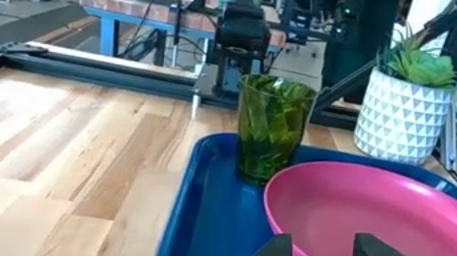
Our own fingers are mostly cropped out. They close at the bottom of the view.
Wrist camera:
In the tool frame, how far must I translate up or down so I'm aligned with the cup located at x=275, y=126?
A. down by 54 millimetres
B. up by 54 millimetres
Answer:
A.
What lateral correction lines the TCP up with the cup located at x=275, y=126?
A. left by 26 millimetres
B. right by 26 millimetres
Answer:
A.
